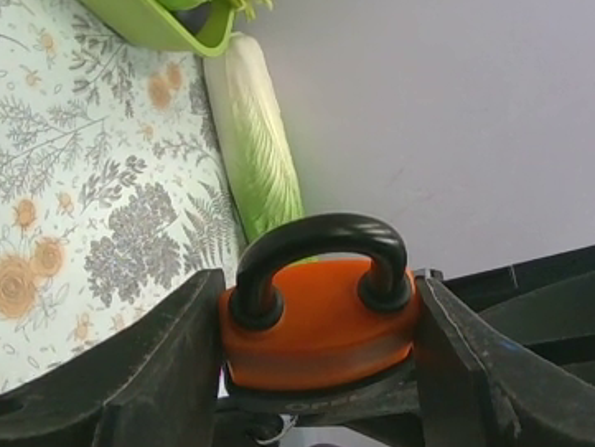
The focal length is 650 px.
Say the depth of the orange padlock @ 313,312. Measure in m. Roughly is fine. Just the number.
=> 0.13
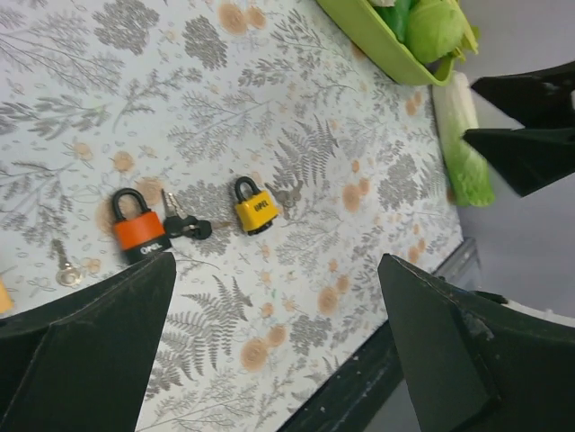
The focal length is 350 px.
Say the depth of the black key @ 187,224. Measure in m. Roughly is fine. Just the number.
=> 0.39
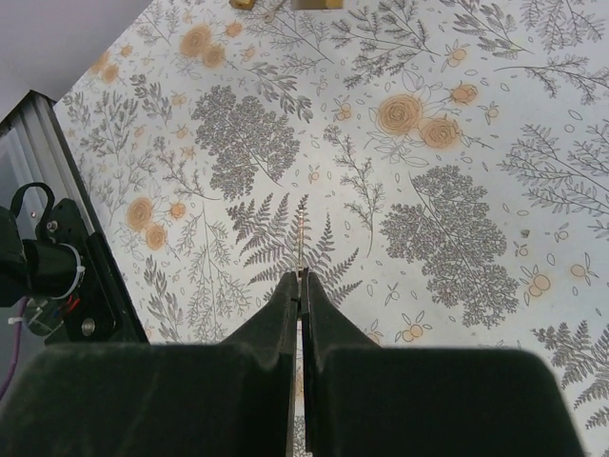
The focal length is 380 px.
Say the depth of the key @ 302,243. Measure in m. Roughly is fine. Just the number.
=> 0.34
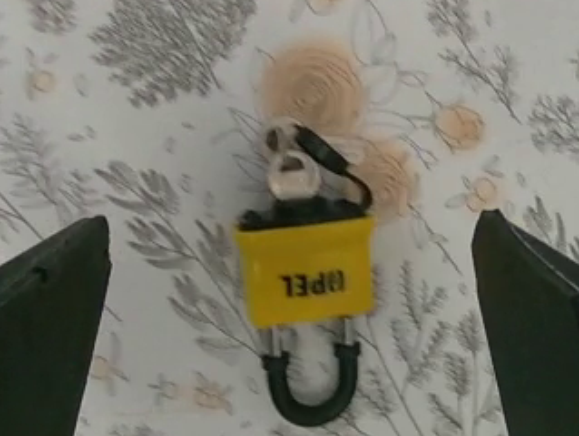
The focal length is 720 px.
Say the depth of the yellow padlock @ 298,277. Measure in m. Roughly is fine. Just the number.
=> 0.24
